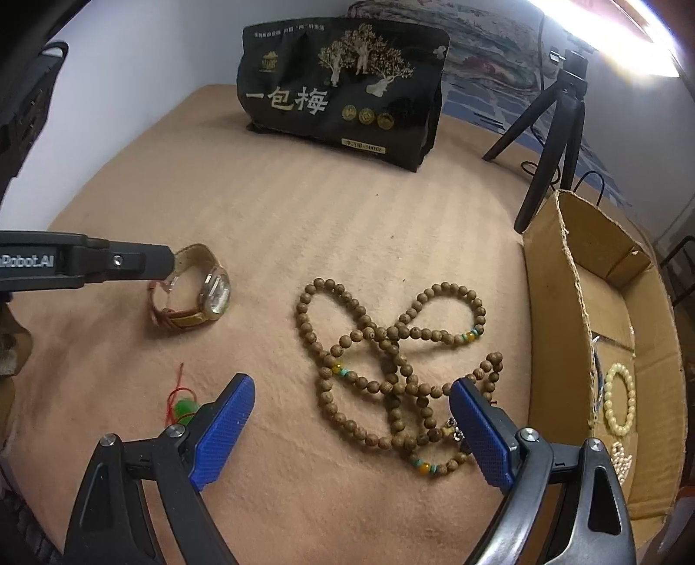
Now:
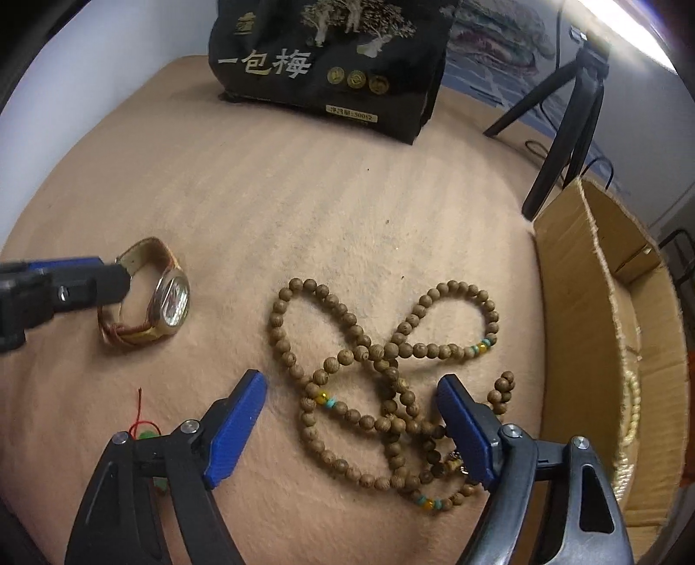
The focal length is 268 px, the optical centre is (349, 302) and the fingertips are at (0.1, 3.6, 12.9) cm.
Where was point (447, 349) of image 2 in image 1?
[438, 333]
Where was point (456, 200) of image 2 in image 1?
[453, 218]
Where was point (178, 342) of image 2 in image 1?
[219, 326]
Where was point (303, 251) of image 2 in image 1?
[324, 259]
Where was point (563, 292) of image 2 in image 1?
[543, 289]
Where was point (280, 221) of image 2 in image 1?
[305, 236]
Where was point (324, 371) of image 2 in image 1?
[339, 345]
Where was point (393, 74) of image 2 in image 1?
[397, 111]
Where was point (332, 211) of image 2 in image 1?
[347, 228]
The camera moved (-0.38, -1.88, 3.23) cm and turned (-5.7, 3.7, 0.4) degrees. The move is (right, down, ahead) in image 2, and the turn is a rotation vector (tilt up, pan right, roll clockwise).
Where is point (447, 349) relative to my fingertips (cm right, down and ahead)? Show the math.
Match in image 1: (438, 333)
Lens distortion: small
With the camera's turn undone = (438, 333) rotated by (5.7, -3.7, -0.4) degrees = (419, 305)
Shift in y = 305 − 349 = -44 px
Pixels from centre = 305 − 302 = 3 px
Depth = (focal length × move down − pixels from centre × move ahead) / shift = (268 × (-1.88) − 3 × 3.23) / (-44) = (-503.84 − 9.69) / (-44) = -513.53 / (-44) = 11.7 cm
Right of the camera ≈ 4.5 cm
Down from the camera ≈ 2.2 cm
Offset = (right, down, depth) − fingertips = (4.5, 2.2, 11.7) − (0.1, 3.6, 12.9) = (4.4, -1.4, -1.2) cm
Between the fingers? maybe
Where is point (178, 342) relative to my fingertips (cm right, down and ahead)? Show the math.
Match in image 1: (219, 326)
Lens distortion: too large to triangulate
Estimated depth ≈ 11.2 cm
Right of the camera ≈ -8.5 cm
Down from the camera ≈ 2.0 cm
Offset = (right, down, depth) − fingertips = (-8.5, 2.0, 11.2) − (0.1, 3.6, 12.9) = (-8.6, -1.6, -1.7) cm
Between the fingers? no
